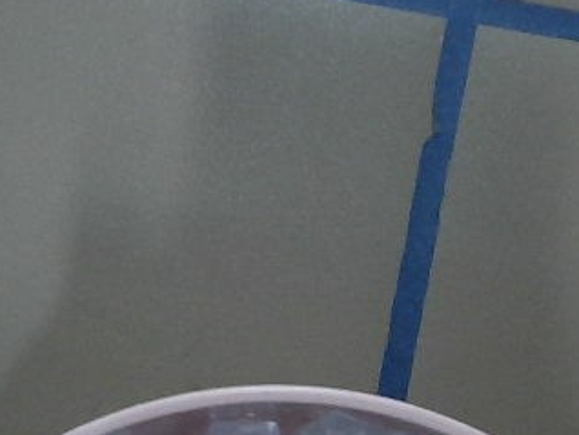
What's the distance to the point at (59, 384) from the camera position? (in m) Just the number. 0.267
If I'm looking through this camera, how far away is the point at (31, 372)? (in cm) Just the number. 26.7
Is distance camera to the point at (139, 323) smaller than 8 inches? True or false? False
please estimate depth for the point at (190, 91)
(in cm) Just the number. 27.8
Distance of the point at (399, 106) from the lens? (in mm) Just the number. 283
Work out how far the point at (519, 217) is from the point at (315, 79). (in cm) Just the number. 8.0
